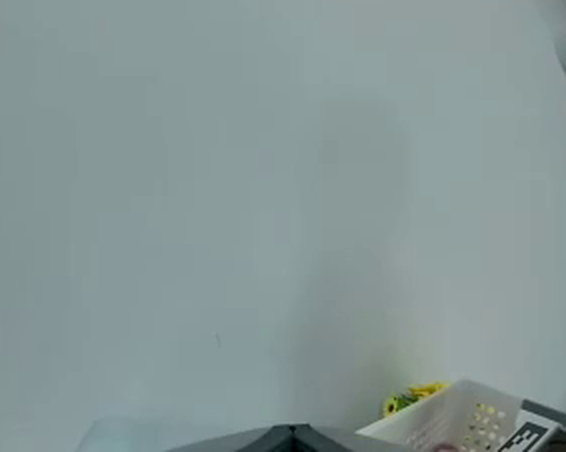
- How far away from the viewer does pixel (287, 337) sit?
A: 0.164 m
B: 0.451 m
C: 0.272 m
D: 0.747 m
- B
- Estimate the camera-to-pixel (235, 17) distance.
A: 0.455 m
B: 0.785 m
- A
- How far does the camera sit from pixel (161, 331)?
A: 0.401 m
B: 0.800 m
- A
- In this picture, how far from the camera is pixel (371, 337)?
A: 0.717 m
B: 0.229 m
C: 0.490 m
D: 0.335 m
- C
